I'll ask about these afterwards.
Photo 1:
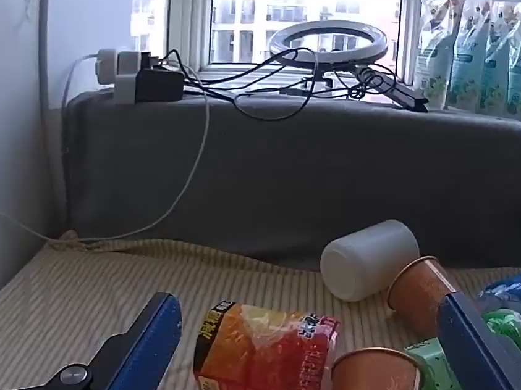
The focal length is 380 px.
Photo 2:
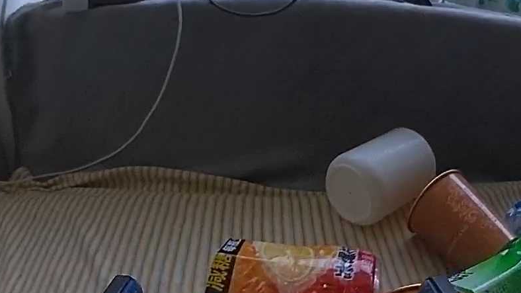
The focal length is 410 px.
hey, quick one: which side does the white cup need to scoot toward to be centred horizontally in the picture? left
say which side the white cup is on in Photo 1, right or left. right
